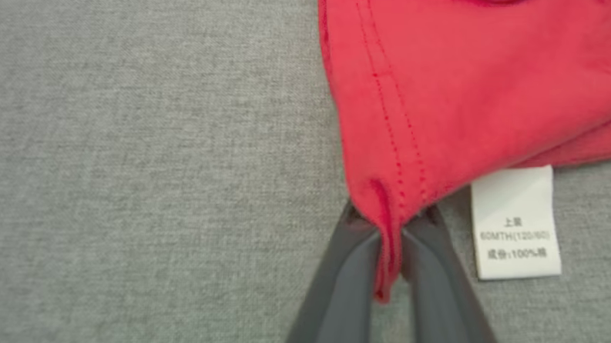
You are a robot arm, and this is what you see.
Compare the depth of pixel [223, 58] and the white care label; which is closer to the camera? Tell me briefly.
That's the white care label.

